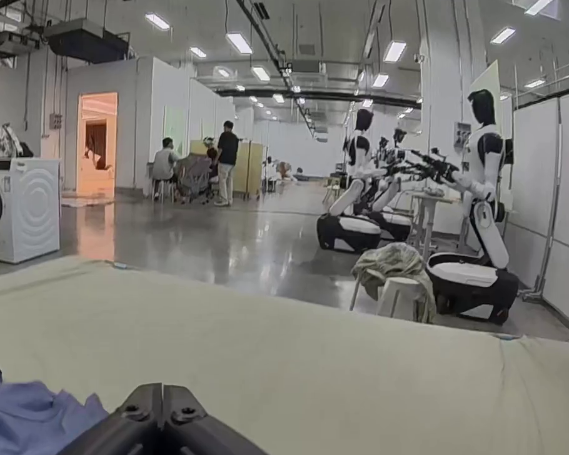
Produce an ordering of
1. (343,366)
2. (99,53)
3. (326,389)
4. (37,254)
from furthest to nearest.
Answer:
(99,53) > (37,254) > (343,366) > (326,389)

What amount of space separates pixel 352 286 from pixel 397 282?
4.737 feet

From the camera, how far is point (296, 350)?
2.488 ft

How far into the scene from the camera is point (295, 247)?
4254mm

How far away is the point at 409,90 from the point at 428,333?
8924mm

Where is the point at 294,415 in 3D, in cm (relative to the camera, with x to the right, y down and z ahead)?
(3.3, 29.6, 52.6)

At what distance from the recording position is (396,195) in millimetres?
5364

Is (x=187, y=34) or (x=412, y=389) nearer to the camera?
(x=412, y=389)

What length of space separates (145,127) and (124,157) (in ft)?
2.799

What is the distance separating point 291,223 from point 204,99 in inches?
170.26

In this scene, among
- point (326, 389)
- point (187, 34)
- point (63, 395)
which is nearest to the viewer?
point (63, 395)

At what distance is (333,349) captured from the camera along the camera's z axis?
787 millimetres

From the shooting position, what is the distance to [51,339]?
1.930 ft

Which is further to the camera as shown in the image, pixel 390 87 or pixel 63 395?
pixel 390 87

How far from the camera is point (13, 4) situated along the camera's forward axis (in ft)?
15.670

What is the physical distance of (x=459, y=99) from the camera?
18.159ft

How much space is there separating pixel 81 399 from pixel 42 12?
8353mm

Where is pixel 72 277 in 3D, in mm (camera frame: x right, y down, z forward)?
(-646, 157, 954)

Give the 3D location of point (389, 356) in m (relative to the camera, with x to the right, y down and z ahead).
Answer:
(0.255, 0.284, 0.783)

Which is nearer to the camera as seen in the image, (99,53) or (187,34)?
(99,53)

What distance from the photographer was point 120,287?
3.125ft

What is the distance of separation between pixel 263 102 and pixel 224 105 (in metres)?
0.934

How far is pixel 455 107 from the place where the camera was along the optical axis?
18.287ft
